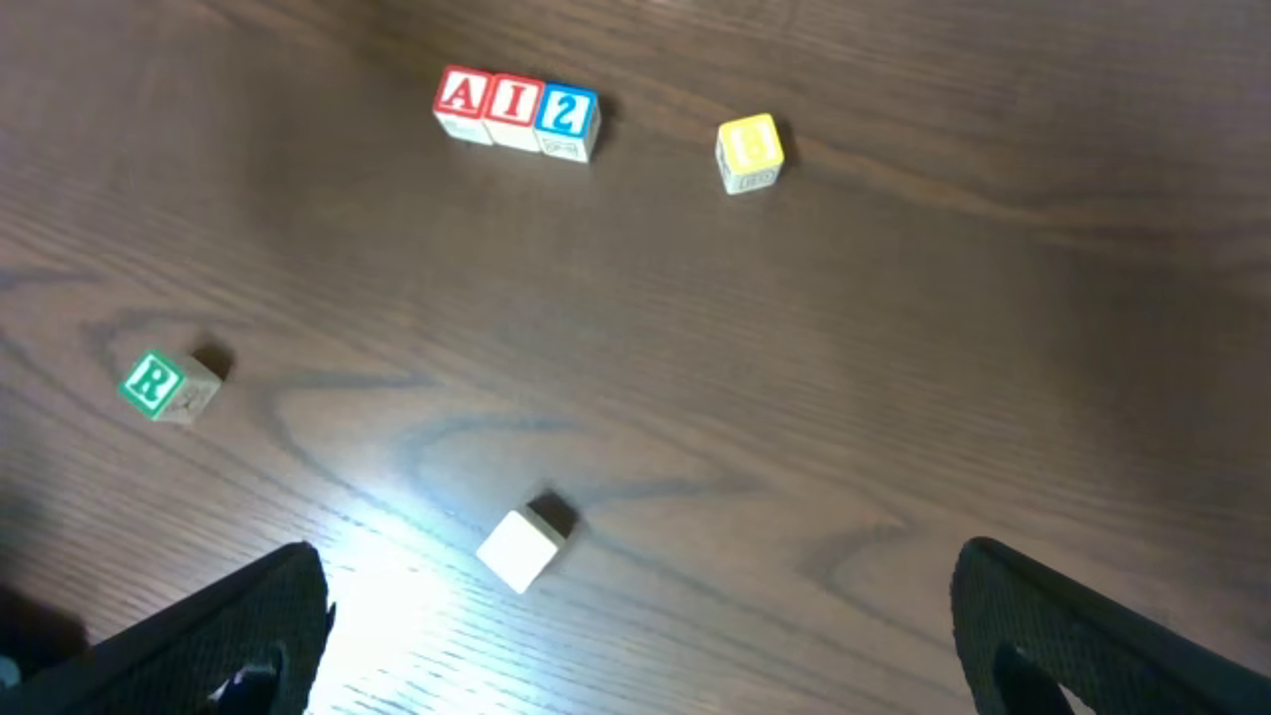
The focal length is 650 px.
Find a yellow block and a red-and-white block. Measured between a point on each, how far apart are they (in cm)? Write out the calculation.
Yellow block: pixel (747, 136), depth ~ 35.3 cm
Red-and-white block: pixel (465, 90), depth ~ 36.6 cm
Difference across the image ~ 16.1 cm
Depth difference = 36.6 - 35.3 = 1.3 cm
Total distance = sqrt(difference across the image**2 + depth difference**2) = sqrt(16.1**2 + 1.3**2) = 16.2 cm
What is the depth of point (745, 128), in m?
0.35
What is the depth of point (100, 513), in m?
0.37
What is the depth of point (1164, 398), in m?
0.35
